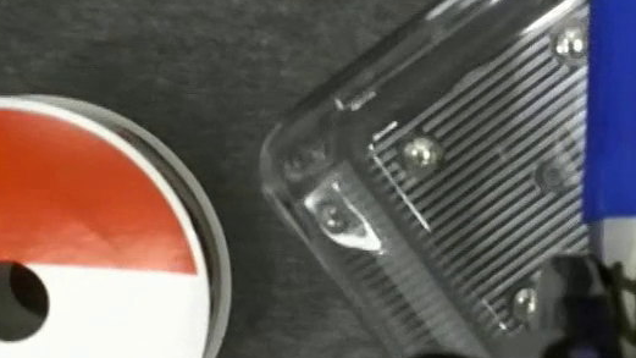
how far away is the marker near (630, 102) from the camera in this shot
[A] 8.6cm [B] 16.3cm [C] 2.4cm [D] 4.5cm
=> B
Given 10cm, is the ribbon spool near (83, 306) nearer the camera than that?
[A] Yes [B] No
=> B
Quick one: depth of the surface at (48, 347)?
[A] 11.7cm [B] 23.2cm
=> B
